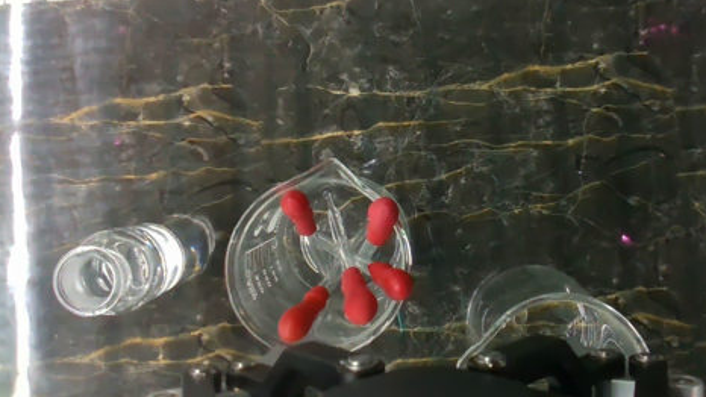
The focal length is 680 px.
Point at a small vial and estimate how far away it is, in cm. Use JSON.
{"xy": [132, 261], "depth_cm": 35.9}
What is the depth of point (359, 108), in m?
0.422
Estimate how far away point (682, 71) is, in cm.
42.6
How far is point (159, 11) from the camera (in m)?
0.420
